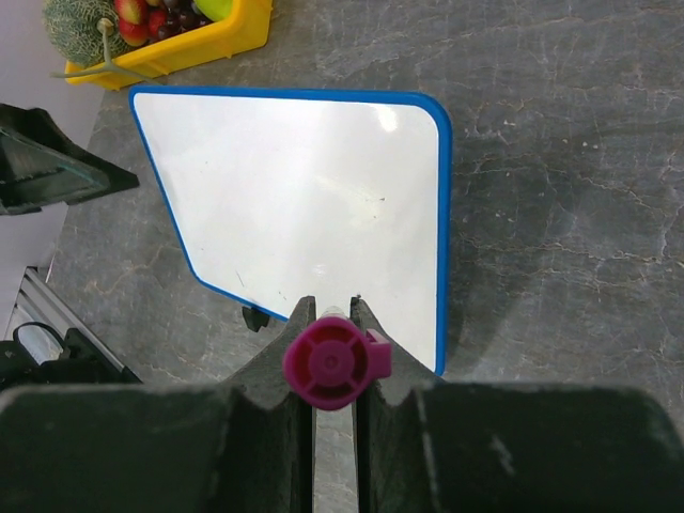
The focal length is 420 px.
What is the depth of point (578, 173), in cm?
30.0
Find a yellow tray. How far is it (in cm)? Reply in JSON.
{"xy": [243, 31], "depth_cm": 45.4}
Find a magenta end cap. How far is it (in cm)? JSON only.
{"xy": [331, 362], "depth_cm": 7.8}
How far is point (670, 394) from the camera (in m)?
0.259
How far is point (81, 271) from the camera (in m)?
0.652
